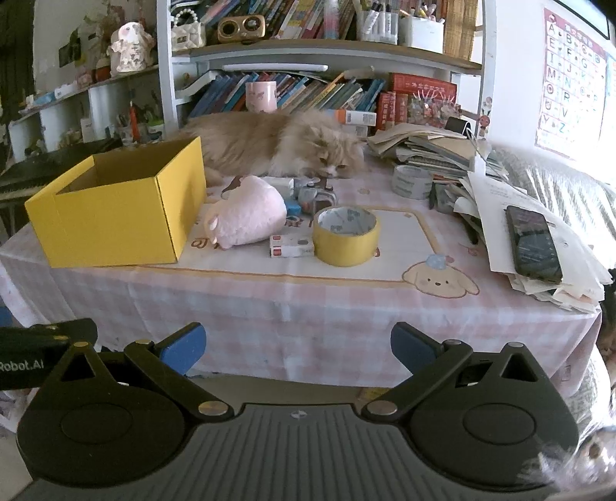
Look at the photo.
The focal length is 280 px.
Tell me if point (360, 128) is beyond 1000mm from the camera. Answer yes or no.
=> no
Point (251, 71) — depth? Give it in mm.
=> about 748mm
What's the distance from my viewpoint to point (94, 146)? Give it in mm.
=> about 821mm
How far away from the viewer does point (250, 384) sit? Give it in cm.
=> about 96.3cm
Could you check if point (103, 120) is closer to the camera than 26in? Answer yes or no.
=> no
